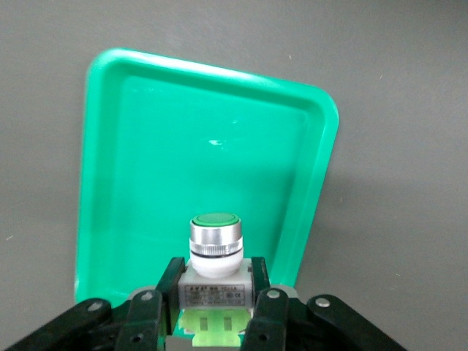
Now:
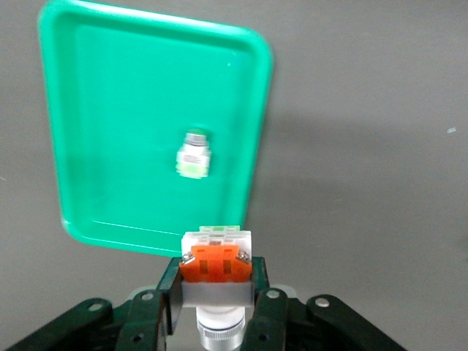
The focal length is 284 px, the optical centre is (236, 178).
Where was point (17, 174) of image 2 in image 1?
[31, 232]
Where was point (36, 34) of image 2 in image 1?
[80, 84]
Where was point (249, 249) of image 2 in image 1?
moved
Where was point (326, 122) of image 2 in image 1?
[390, 187]
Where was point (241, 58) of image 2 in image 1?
[302, 116]
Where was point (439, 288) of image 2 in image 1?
out of view
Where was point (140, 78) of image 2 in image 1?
[188, 133]
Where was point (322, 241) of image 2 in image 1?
[379, 323]
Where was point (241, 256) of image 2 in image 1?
moved
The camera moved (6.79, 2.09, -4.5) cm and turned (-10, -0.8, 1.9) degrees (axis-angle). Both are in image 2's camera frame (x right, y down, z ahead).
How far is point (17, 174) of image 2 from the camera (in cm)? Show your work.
Match in image 1: (31, 232)
Lens distortion: small
Corrected for the turn = (31, 232) rotated by (10, 0.8, -1.9) degrees = (42, 188)
Disparity in x = 42 - 17 = 25 px
Pixels from centre = 42 - 236 = -194 px
Depth = (focal length * move right - pixels from centre * move ahead) / disparity = (284 * 6.79 - (-194) * (-4.5)) / 25 = (1928.36 - 873) / 25 = 1055.36 / 25 = 42.2 cm
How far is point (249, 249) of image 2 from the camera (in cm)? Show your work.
Match in image 1: it moved, so can't triangulate
Estimated depth ≈ 14.6 cm
